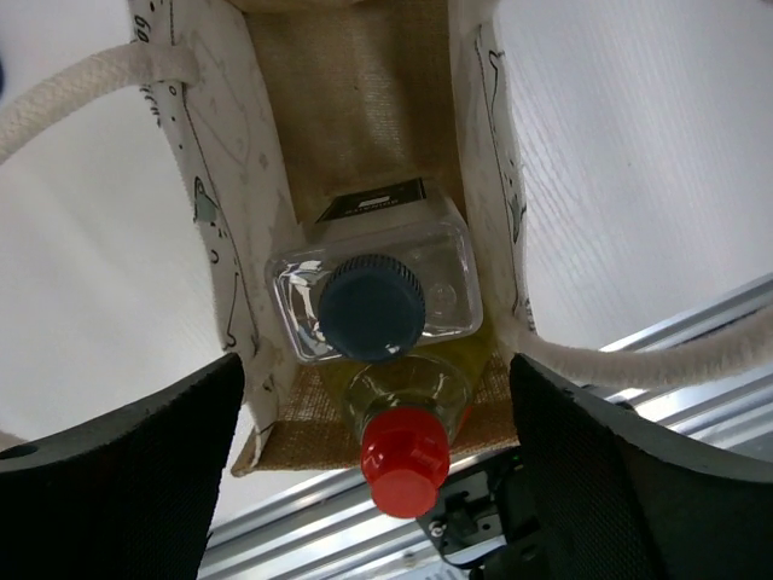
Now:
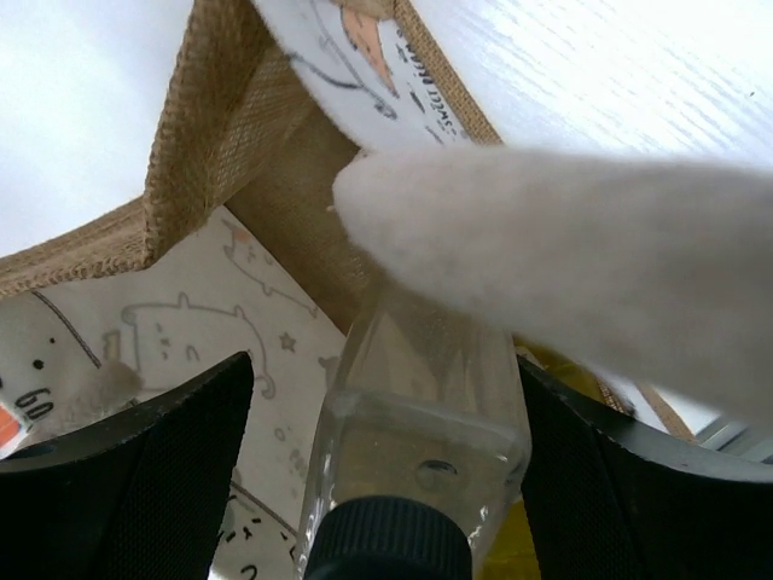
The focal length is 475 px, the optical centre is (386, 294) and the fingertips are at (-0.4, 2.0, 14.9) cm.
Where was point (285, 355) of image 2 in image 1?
[259, 166]
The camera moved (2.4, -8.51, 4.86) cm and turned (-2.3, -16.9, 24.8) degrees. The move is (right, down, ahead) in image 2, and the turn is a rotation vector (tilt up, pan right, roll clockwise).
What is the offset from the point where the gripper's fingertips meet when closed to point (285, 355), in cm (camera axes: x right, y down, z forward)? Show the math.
Same point in image 1: (259, 166)
Lens distortion: small
Without the rotation = (259, 166) rotated by (2.3, 16.9, -24.8) degrees = (353, 186)
Parallax in y = 186 - 355 = -169 px
Pixels from centre = 186 - 294 = -108 px
Depth = (focal length * move down - pixels from centre * move ahead) / parallax = (475 * (-8.51) - (-108) * 4.86) / (-169) = (-4042.25 - (-524.88)) / (-169) = -3517.37 / (-169) = 20.8 cm
Right of the camera = (x - centre x) * depth / focal length = (285 - 386) * 20.8 / 475 = -4.4 cm
Down from the camera = (y - centre y) * depth / focal length = (355 - 294) * 20.8 / 475 = 2.7 cm
Offset = (right, down, depth) - fingertips = (-4.4, 2.7, 20.8) - (-0.4, 2.0, 14.9) = (-4.0, 0.7, 5.9) cm
Would the fingertips close on that exact spot? no
